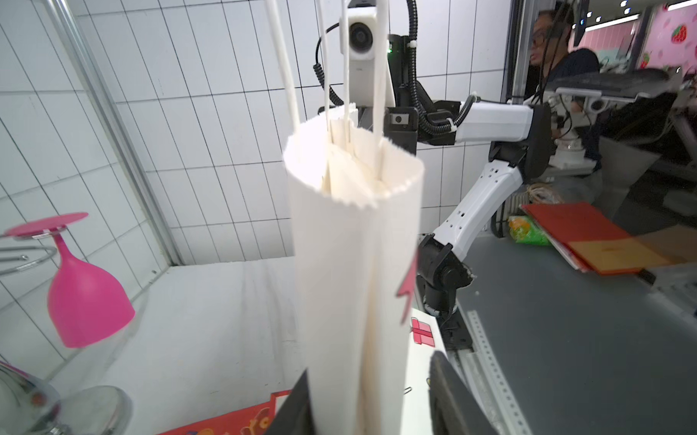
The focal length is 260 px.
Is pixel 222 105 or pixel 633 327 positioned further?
pixel 222 105

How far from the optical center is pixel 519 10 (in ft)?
1.739

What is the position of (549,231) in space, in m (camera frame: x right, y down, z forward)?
(0.526, 0.034, 0.635)

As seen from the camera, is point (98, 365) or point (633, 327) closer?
point (633, 327)

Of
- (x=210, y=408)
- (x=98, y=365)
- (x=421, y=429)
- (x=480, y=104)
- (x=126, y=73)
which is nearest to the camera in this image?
(x=421, y=429)

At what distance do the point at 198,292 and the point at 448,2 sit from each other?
2.820 ft

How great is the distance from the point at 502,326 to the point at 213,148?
2.563 ft

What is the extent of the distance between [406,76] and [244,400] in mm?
509

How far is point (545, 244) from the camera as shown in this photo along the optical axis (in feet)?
2.135

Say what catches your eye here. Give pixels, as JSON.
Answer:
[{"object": "person", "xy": [553, 53]}]

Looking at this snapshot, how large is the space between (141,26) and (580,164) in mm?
1525

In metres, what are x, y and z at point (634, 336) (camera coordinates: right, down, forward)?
(0.504, 0.197, 0.415)

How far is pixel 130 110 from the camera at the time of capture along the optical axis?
68.4 cm

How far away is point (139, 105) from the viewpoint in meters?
0.679

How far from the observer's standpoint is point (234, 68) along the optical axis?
2.085 ft

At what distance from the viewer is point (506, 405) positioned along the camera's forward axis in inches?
14.23

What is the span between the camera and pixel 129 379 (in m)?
0.491

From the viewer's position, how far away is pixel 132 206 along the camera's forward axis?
73.3cm
